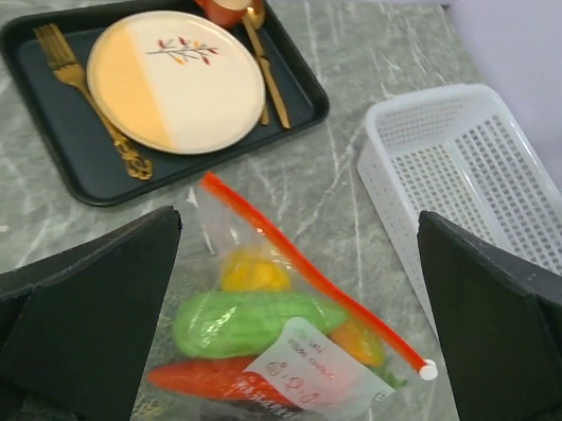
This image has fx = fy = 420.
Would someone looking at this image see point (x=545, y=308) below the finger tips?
yes
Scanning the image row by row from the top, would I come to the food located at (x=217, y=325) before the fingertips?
no
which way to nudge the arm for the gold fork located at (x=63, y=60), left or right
left
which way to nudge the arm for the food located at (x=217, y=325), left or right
left
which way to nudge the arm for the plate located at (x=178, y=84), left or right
left
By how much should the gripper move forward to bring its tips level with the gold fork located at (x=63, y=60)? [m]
0.306 metres
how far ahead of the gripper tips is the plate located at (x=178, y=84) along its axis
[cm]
32.6 centimetres
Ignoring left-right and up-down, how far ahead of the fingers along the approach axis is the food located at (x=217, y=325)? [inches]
0.6 inches
